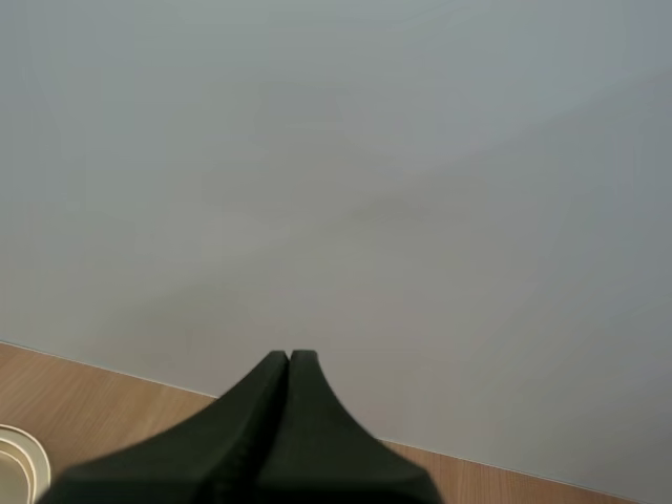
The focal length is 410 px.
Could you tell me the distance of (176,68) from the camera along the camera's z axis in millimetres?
267

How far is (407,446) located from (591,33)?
0.413 m

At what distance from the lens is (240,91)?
0.878 feet

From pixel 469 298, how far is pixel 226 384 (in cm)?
29.0

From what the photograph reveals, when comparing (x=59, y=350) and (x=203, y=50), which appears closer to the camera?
(x=203, y=50)

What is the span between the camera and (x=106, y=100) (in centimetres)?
29.1

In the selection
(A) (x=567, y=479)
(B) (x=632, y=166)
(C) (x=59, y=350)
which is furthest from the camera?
(C) (x=59, y=350)

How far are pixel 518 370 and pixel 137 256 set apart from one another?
1.177 ft

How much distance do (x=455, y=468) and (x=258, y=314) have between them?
0.274m

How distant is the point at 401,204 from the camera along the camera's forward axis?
0.290m

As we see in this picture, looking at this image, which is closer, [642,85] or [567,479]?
[642,85]

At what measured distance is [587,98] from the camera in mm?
230

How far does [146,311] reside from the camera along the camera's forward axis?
1.362ft

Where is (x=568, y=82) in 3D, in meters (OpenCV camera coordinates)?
(0.130, -0.098, 0.228)

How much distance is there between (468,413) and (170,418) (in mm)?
322

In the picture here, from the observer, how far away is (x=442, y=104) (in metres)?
0.248

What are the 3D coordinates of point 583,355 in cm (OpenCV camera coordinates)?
(20.2, 8.2, 33.3)

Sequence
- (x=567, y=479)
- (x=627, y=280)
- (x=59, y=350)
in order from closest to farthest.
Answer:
(x=627, y=280) → (x=567, y=479) → (x=59, y=350)

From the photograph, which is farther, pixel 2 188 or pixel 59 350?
pixel 59 350

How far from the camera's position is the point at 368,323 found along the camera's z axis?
36.1 centimetres

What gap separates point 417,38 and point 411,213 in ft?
0.370

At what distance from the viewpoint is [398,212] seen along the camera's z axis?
11.59 inches

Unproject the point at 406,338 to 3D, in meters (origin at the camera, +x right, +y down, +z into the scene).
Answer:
(0.061, 0.073, 0.362)
